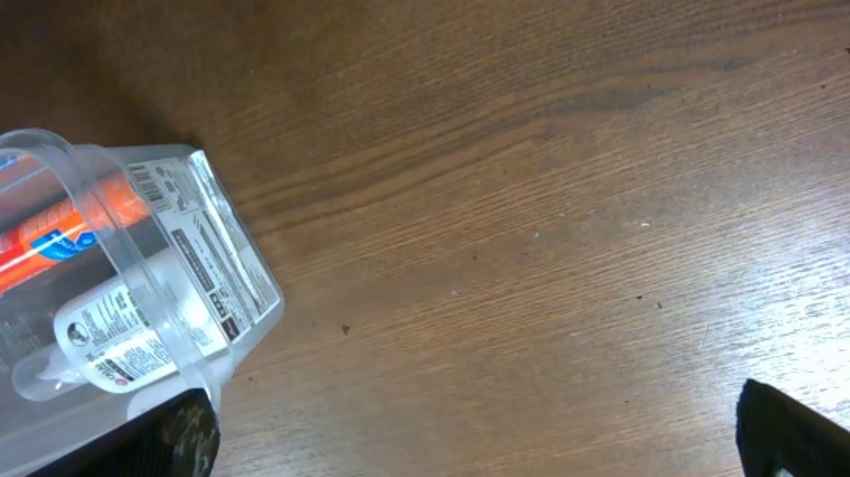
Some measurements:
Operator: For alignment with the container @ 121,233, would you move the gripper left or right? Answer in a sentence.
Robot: Relative to the end effector, the container @ 121,233 falls on the left.
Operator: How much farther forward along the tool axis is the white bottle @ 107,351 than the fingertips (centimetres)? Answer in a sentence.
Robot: In the pointing direction, the distance still to close between the jaws and the white bottle @ 107,351 is 15.0 centimetres.
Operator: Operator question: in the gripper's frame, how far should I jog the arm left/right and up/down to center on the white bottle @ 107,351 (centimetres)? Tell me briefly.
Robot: You'd move 19.3 centimetres to the left and 10.3 centimetres down.
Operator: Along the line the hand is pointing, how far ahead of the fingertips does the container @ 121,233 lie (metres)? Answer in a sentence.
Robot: The along-axis distance from the fingertips to the container @ 121,233 works out to 0.100 metres.
